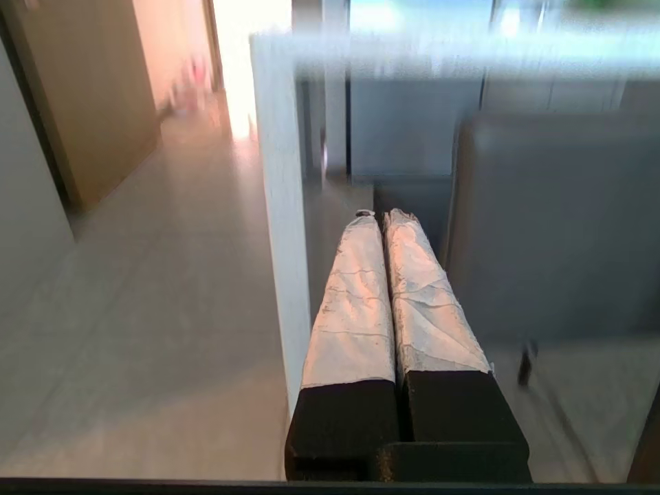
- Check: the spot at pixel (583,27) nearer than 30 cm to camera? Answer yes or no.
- No.
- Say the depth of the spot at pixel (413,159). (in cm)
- Maybe 227.2 cm.
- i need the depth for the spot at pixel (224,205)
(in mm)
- It's roughly 2148 mm from the lens.
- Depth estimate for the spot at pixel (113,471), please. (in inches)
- Around 38.3 in.
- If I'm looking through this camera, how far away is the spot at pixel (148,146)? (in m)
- About 2.791 m from the camera.
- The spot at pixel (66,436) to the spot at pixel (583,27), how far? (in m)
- Straight line: 1.262 m.
